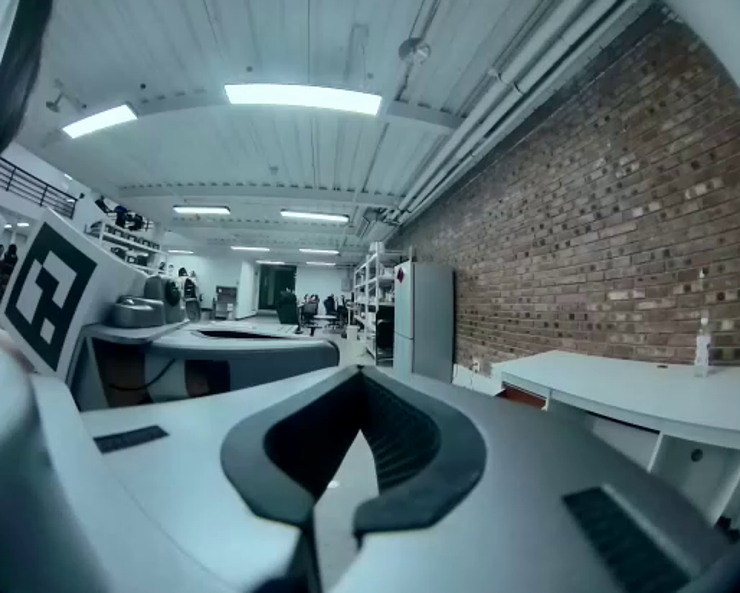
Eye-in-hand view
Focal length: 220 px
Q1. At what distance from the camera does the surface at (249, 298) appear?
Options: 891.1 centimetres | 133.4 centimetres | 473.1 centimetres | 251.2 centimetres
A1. 473.1 centimetres

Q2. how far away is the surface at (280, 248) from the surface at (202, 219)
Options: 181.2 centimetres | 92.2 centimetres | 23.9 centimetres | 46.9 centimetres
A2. 181.2 centimetres

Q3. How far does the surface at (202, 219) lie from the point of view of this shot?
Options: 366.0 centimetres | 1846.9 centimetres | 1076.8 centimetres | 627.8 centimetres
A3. 366.0 centimetres

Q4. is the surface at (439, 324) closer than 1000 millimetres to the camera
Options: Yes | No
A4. No

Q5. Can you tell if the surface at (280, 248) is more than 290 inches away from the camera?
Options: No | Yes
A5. No

